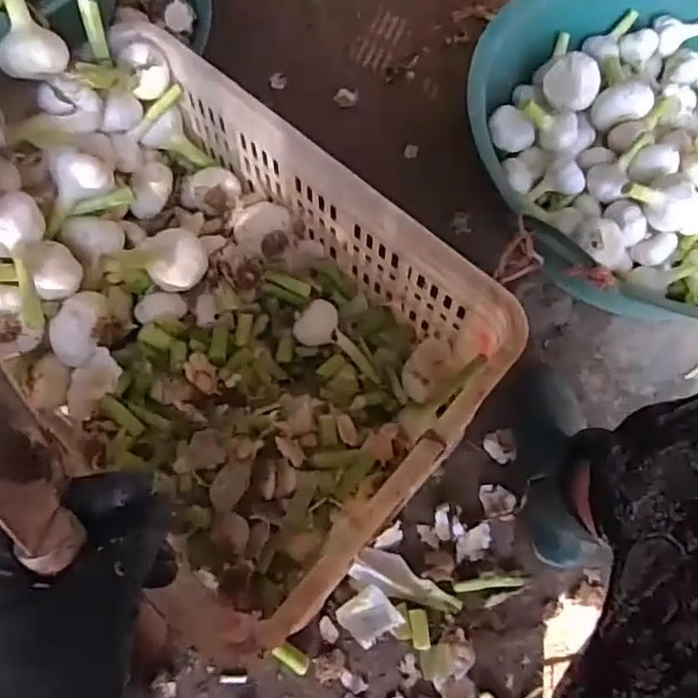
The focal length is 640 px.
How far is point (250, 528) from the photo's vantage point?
56.7 centimetres

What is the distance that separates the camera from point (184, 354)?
637 millimetres

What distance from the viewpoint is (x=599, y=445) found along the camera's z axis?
0.573m

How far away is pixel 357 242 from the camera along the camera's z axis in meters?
0.649

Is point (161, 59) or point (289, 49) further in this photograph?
point (289, 49)

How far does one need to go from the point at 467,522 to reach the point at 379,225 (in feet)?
1.233

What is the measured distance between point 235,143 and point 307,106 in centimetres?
34.8

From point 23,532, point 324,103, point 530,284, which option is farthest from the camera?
point 324,103

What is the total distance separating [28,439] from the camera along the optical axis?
0.269 meters

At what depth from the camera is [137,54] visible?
64.7 centimetres

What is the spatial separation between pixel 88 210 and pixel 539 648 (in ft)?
2.173

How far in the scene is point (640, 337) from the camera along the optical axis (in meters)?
0.866

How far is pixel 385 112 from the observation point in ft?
3.236

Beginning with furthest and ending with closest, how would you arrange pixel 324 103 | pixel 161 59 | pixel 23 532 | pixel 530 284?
pixel 324 103
pixel 530 284
pixel 161 59
pixel 23 532

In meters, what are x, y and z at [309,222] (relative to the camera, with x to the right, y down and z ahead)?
(-0.042, -0.136, 0.687)

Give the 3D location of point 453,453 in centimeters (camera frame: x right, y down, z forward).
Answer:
(12.7, 12.7, 77.5)

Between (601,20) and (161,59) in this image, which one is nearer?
(161,59)

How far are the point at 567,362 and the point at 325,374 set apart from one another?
363 mm

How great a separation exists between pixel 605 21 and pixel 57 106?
0.787m

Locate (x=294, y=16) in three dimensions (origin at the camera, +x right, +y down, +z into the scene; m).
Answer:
(-0.091, -0.564, 1.074)

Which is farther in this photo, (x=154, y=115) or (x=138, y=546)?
(x=154, y=115)

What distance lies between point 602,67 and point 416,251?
493mm

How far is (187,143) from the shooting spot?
0.731 metres
